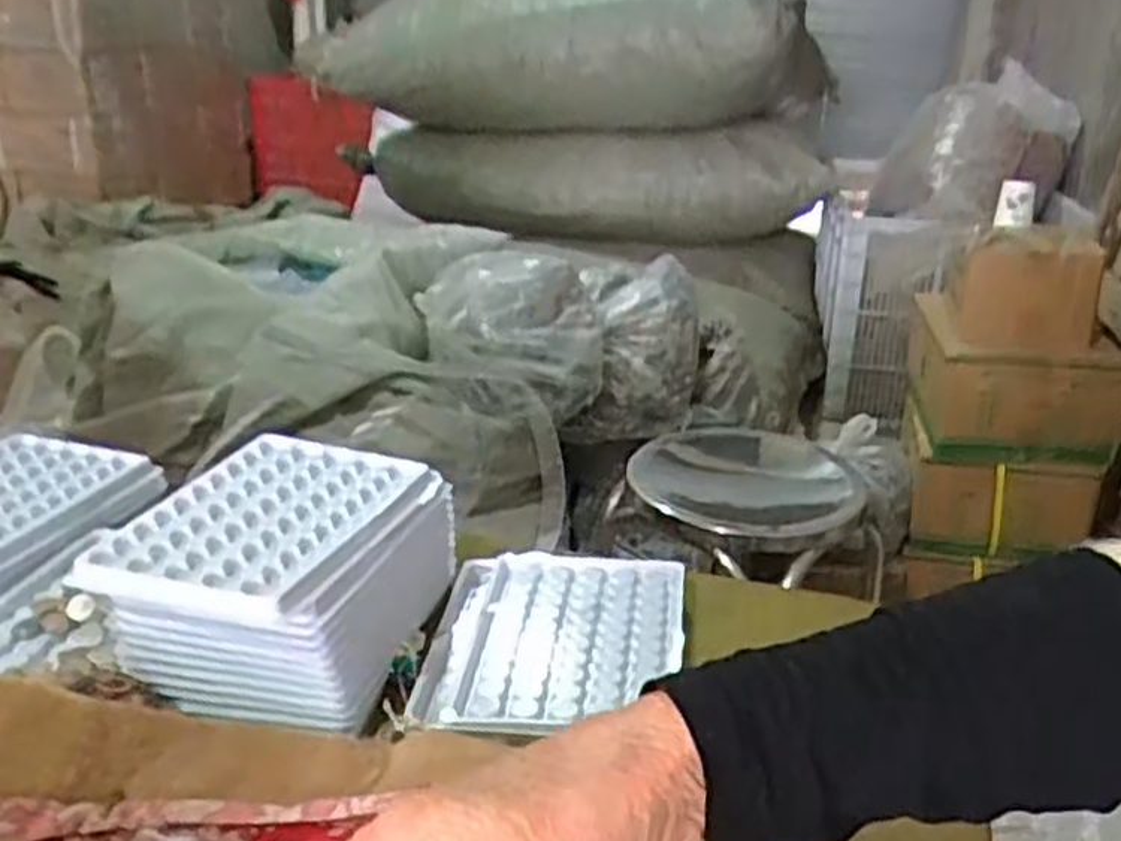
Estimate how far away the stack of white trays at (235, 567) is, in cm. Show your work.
Edges: (64, 581), (450, 581)
True span ≈ 16.3 cm
Span in the image = 450 − 64 = 386 px
Focal length ≈ 1050 px
Depth = focal length × true span ÷ span in the image = 1050 × 16.3 ÷ 386 = 44.3 cm
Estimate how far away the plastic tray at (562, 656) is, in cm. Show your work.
Edges: (426, 655), (684, 655)
True span ≈ 11.6 cm
Span in the image = 684 − 426 = 258 px
Depth = focal length × true span ÷ span in the image = 1050 × 11.6 ÷ 258 = 47.2 cm
